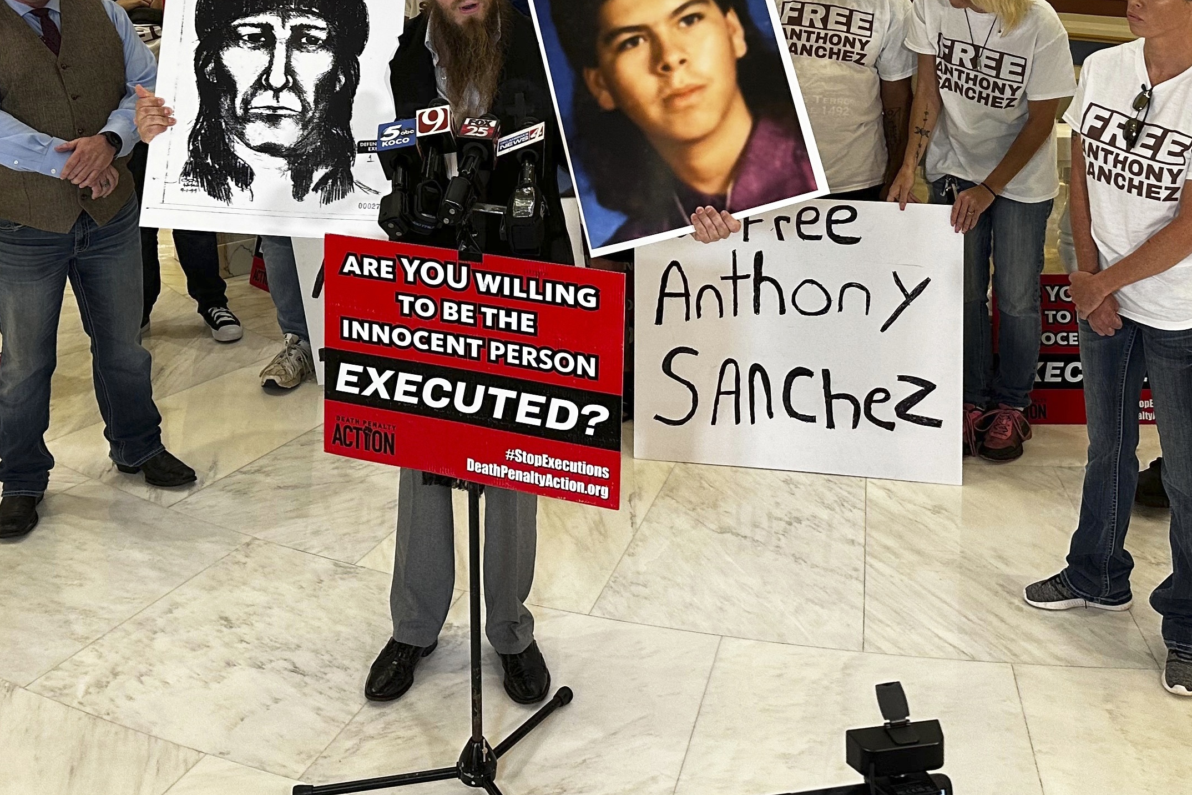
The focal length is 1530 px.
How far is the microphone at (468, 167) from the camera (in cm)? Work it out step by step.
Edges: (481, 116), (458, 232)
Actual span across the line of sight ≈ 28.8 cm
Apparent span = sqrt((481 - 458)^2 + (232 - 116)^2) = 118 px
Distance from the camera = focal length * actual span / apparent span = 1530 * 28.8 / 118 = 373.4 cm
